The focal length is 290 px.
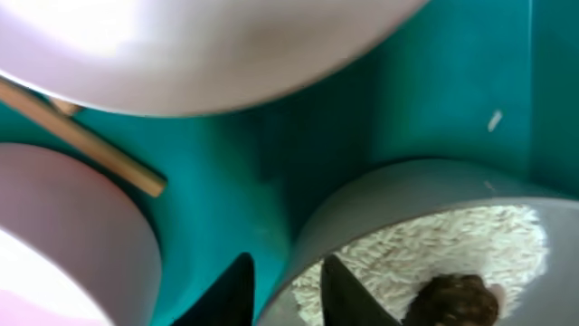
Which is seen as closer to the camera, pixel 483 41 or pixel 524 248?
pixel 483 41

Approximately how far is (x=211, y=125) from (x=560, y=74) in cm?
11.0

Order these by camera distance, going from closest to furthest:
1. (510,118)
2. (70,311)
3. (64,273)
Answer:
(64,273)
(510,118)
(70,311)

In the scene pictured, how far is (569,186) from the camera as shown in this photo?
0.097 m

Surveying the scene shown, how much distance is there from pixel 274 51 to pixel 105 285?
8.3 centimetres

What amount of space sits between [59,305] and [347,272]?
0.496ft

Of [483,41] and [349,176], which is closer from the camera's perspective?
[483,41]

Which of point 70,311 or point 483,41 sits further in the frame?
point 70,311

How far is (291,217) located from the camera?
0.393 feet

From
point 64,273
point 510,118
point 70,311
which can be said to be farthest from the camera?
point 70,311

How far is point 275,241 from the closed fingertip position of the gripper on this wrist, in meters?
0.031

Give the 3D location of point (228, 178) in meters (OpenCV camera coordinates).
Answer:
(-0.023, 0.007, 0.114)

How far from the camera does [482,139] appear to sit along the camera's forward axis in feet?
0.329

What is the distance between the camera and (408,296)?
125 millimetres

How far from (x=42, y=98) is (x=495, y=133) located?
0.531 ft

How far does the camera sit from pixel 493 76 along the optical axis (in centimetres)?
9.2

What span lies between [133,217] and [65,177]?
0.089ft

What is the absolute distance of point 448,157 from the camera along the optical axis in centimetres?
10.4

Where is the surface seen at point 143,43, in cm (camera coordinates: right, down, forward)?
(-4.5, -3.7, 9.1)

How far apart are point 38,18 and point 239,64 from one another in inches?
2.51

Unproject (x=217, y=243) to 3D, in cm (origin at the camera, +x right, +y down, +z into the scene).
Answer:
(-3.0, 3.6, 12.8)

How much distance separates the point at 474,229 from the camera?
0.358ft

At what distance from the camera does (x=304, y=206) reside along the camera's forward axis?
11.7 cm

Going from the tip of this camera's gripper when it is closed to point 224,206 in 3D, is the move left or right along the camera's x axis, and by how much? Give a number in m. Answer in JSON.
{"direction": "left", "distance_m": 0.025}

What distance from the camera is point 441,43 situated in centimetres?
8.9

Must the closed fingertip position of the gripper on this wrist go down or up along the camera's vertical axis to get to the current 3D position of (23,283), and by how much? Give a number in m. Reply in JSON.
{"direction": "down", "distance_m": 0.024}

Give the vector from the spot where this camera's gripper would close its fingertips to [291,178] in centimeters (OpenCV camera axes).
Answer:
(0.2, -2.8, 1.7)
